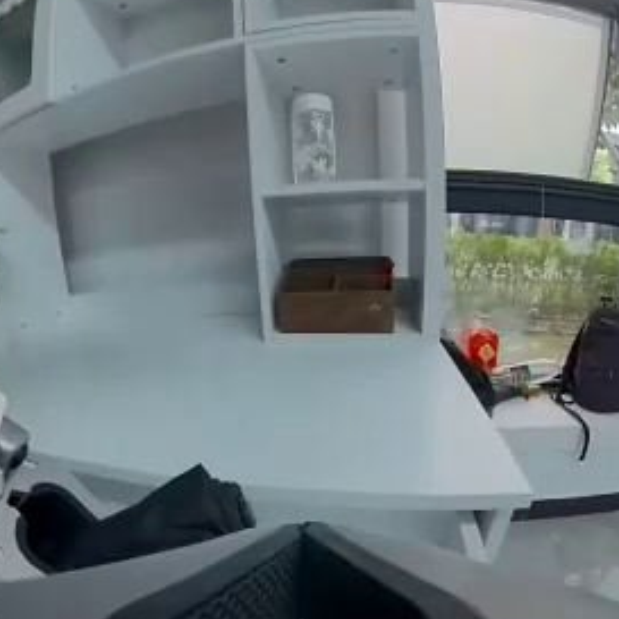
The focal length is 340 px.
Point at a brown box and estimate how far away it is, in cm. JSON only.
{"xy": [334, 295], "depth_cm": 54.4}
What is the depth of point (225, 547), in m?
0.088
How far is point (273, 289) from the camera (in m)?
0.582
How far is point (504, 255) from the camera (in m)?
1.179
